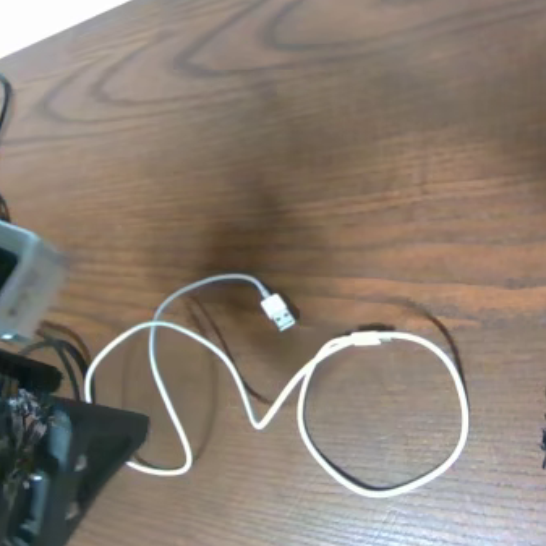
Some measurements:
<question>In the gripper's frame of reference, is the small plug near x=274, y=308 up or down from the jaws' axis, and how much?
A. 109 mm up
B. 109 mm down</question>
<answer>B. 109 mm down</answer>
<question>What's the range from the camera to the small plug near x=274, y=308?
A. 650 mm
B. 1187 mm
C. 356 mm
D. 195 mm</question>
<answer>C. 356 mm</answer>
